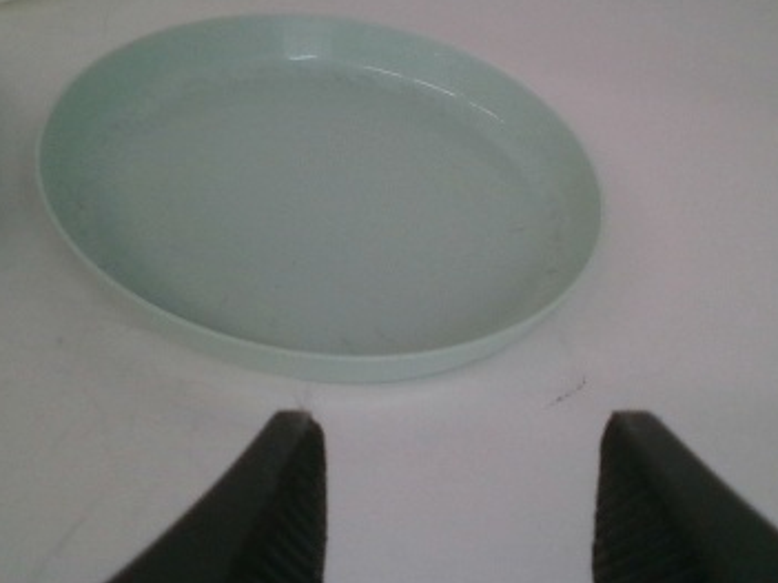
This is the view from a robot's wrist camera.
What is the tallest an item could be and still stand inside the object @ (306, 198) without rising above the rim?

15 mm

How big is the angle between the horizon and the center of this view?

44°

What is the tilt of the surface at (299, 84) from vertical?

87°

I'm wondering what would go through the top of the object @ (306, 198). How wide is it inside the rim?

180 mm

